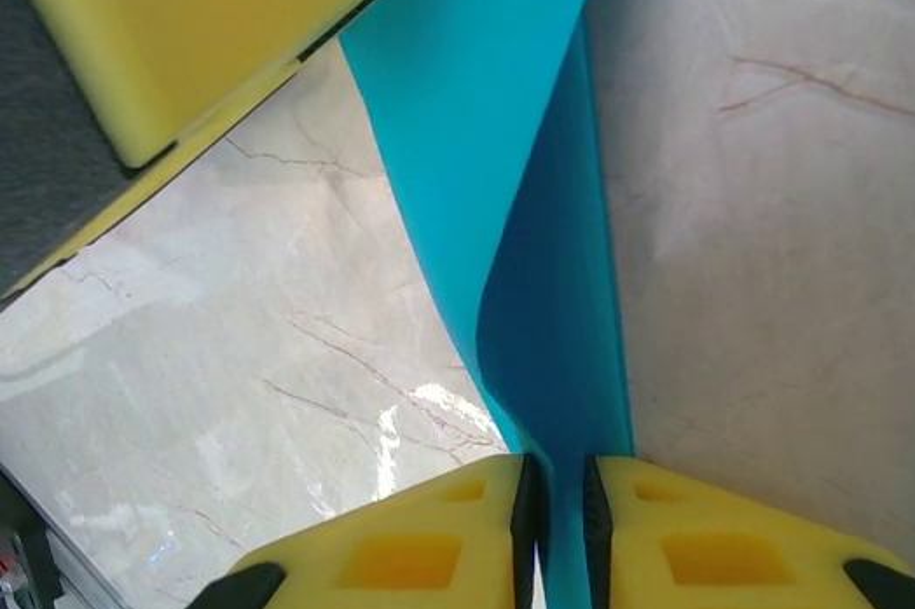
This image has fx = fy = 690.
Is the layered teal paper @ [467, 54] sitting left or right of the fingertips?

left

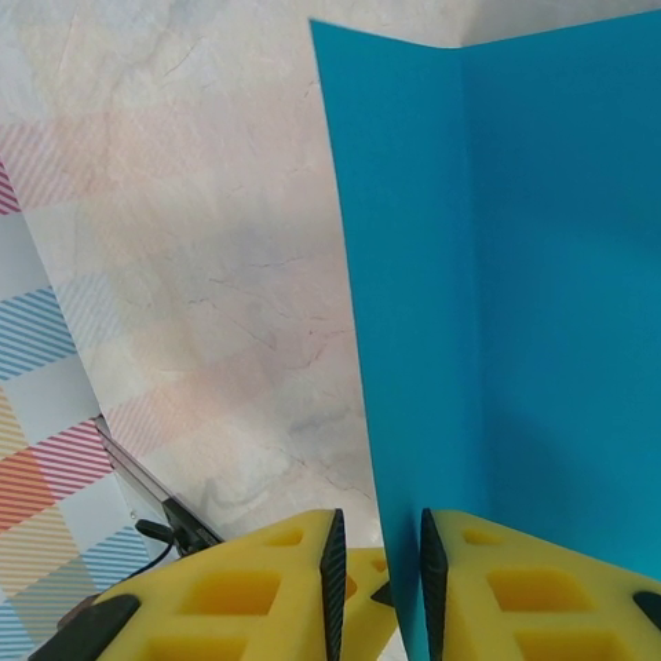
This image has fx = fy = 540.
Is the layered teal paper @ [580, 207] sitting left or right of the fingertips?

right

